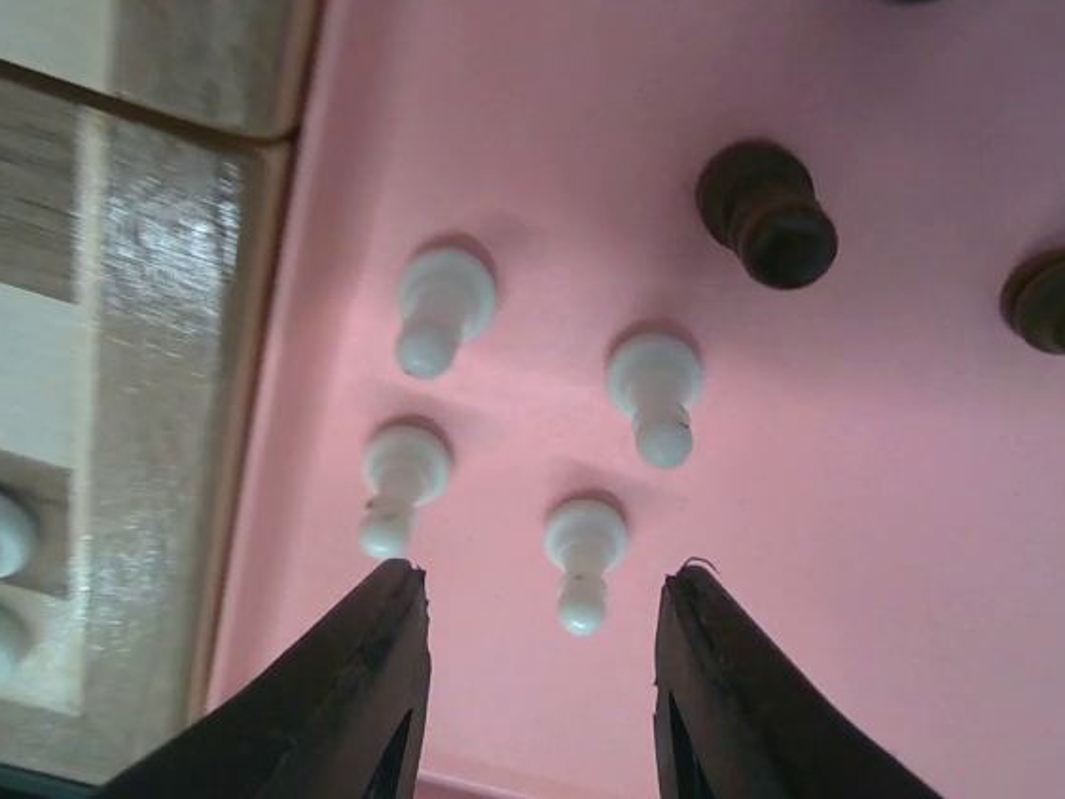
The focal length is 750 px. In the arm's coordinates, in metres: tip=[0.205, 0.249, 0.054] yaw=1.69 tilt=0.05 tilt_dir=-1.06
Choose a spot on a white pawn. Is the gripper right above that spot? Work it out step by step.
White pawn: pixel (588, 532)
Spot straight below the gripper: (562, 432)
Offset right in the picture ≈ 0.005 m
Offset up in the picture ≈ -0.018 m
Picture right, in the arm's axes = (cos(yaw), sin(yaw)) = (cos(1.69), sin(1.69)) = (-0.119, 0.993)
Picture up, in the arm's axes = (-sin(yaw), cos(yaw)) = (-0.993, -0.119)
Move = offset right × picture right + offset up × picture up = 0.005 × (-0.119, 0.993) + (-0.018) × (-0.993, -0.119) = (0.017, 0.007) m
Target = tip + move = (0.205, 0.249) + (0.017, 0.007) = (0.222, 0.256) m
Distance to move = √(0.017² + 0.007²) = 0.018 m
Lined up (within 0.02 m)? 0.018 < 0.02, so yes
